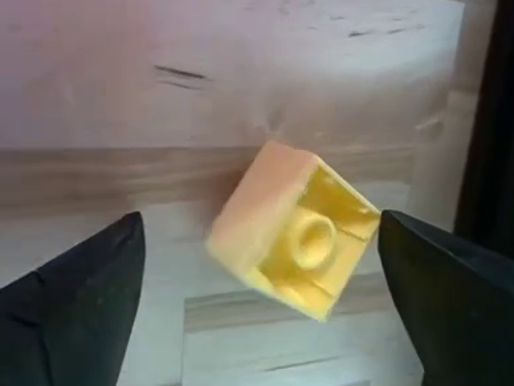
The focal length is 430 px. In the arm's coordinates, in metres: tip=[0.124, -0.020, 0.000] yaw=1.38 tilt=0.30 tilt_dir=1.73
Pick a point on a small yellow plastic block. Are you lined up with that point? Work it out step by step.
Small yellow plastic block: at (296, 223)
Going straight down, the gripper lands at: (271, 238)
Offset right in the image: about 0.001 m
Offset up in the image: about 0.008 m
Image right, in the arm's axes = (cos(yaw), sin(yaw)) = (cos(1.38), sin(1.38)) = (0.190, 0.982)
Image up, in the arm's axes = (-sin(yaw), cos(yaw)) = (-0.982, 0.190)
Move = offset right * image right + offset up * image up = 0.001 * (0.190, 0.982) + 0.008 * (-0.982, 0.190) = (-0.008, 0.003) m
Goal = tip + move = (0.124, -0.020) + (-0.008, 0.003) = (0.116, -0.017) m
Length of the move = sqrt((-0.008)^2 + 0.003^2) = 0.009 m
Lined up (within 0.02 m)? 0.009 < 0.02, so yes
